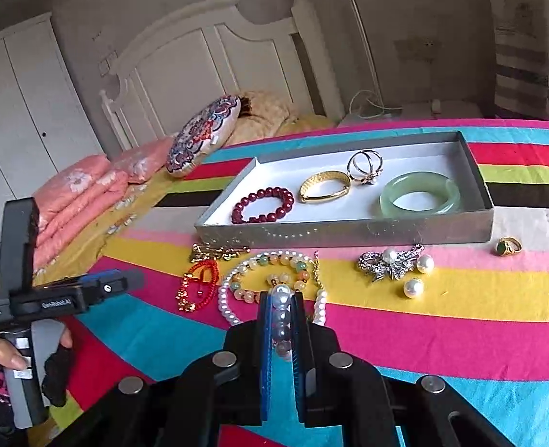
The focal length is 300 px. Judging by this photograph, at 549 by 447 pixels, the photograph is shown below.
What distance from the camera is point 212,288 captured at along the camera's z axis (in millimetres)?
268

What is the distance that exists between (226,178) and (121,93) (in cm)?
159.4

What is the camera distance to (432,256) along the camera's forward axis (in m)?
0.21

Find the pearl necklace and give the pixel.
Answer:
[279,311]

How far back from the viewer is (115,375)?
21.4cm

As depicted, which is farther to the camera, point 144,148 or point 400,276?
point 144,148

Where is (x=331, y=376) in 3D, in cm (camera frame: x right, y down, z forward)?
(1.5, 4.0, 6.9)

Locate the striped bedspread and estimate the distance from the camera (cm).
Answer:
(493,335), 13.9 cm

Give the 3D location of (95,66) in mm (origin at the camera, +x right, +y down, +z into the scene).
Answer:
(-1270, -1113, 1614)

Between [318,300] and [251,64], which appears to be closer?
[318,300]

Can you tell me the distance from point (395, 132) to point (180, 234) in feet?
1.17

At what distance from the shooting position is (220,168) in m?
0.55

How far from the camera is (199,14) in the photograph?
1061 millimetres

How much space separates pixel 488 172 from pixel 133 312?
0.42 meters

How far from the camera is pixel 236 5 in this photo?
101.5 centimetres

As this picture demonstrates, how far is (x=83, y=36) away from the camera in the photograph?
4.838 ft

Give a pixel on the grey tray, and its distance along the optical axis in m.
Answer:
(420,230), 0.216 m

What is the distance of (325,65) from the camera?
101.1 centimetres

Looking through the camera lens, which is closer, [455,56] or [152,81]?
[455,56]

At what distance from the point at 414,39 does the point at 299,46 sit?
44.4cm
